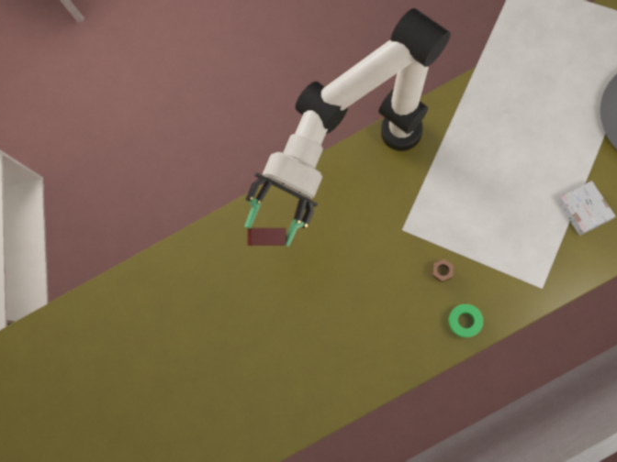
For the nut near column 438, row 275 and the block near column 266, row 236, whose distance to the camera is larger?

The farther one is the nut.

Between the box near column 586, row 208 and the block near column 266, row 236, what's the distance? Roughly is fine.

Close to 2 ft.

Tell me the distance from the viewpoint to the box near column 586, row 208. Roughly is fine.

Somewhere near 4 ft.

